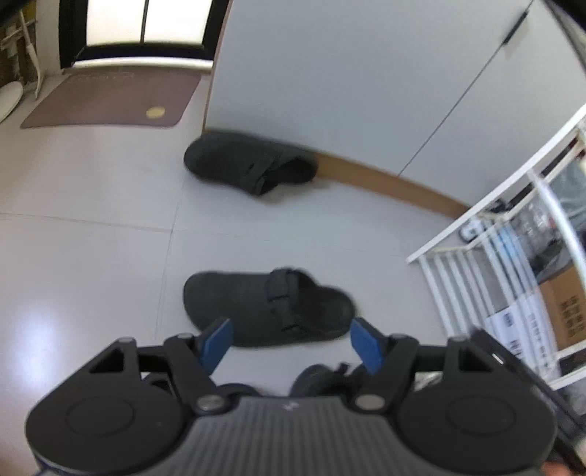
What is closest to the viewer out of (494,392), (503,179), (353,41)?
(494,392)

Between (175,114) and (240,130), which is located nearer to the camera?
(240,130)

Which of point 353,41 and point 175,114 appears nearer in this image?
point 353,41

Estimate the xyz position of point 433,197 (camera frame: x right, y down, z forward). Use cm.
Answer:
(43.2, -17.7, 73.1)

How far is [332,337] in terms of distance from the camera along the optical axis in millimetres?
452

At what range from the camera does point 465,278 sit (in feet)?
2.293

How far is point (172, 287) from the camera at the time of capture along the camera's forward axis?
0.417 meters

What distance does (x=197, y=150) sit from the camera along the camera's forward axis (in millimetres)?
486

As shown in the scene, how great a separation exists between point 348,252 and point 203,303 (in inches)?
13.31

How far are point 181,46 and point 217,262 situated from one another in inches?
32.86

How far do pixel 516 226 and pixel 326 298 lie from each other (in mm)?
743

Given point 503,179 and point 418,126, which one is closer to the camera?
point 418,126

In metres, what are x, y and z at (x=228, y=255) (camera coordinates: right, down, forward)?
(-0.117, 0.000, 0.483)

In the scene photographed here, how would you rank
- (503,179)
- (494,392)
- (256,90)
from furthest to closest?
1. (503,179)
2. (256,90)
3. (494,392)

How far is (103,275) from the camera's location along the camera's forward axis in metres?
0.378

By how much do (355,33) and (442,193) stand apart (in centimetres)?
54.0

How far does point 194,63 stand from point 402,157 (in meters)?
0.803

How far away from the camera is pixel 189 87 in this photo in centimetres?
71.9

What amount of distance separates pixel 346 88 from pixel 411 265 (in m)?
0.443

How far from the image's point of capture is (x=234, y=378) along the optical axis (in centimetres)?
38.1

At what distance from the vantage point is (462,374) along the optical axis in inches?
2.52

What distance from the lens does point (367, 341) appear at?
11.3cm

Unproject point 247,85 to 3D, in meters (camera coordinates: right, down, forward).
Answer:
(-0.083, -0.313, 0.419)
